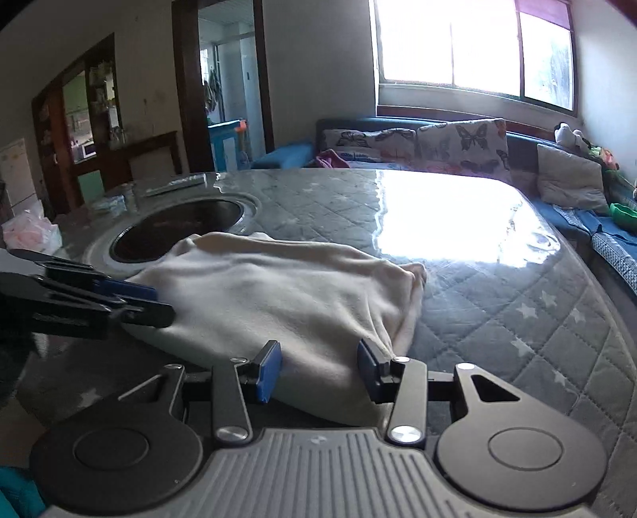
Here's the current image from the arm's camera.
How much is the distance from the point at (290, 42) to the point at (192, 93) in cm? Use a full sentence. distance from the point at (290, 42) to the point at (192, 93) is roughly 100 centimeters
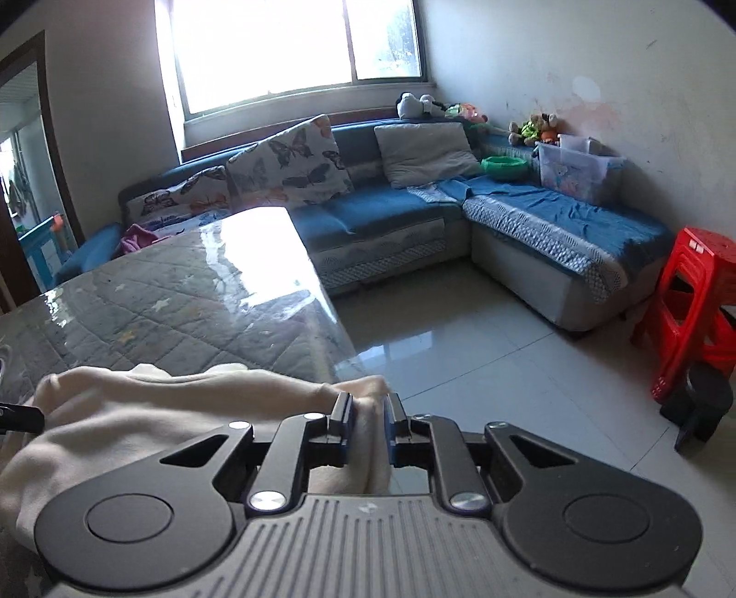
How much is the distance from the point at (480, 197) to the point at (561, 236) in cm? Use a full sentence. distance from the point at (480, 197) to the point at (561, 236) is roughly 49 centimeters
